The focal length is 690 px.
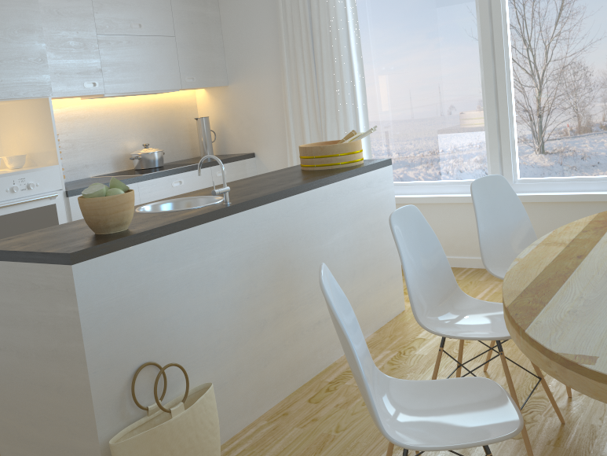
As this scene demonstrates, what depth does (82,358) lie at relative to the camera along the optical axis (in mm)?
2309

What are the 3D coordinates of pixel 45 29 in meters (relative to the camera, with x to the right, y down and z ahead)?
(-1.68, -1.29, 4.45)

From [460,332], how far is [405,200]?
2.79 meters

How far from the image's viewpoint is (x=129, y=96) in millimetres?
5424

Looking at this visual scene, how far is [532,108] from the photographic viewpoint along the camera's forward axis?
4.78 meters

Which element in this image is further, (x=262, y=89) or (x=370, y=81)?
(x=262, y=89)

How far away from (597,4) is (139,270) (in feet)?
11.5

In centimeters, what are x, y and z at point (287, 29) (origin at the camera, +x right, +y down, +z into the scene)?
(-13, -159, 551)

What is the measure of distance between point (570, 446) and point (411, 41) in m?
3.36

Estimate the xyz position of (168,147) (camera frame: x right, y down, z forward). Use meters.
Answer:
(-1.17, -0.70, 5.96)

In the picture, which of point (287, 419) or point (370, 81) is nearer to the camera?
point (287, 419)

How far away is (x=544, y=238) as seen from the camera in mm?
2699

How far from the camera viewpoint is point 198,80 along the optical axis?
5693 mm

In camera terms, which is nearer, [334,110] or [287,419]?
[287,419]

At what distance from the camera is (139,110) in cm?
567

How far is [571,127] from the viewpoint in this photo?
4.67 metres

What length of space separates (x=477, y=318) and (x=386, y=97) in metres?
2.95

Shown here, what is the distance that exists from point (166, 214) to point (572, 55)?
309cm

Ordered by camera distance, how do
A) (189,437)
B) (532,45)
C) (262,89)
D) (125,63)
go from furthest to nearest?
(262,89)
(125,63)
(532,45)
(189,437)

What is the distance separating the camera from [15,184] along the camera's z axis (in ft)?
13.4

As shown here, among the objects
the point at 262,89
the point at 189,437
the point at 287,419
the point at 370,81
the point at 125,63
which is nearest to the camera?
the point at 189,437

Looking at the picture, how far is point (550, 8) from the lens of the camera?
4573 millimetres

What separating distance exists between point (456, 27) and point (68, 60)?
272 cm
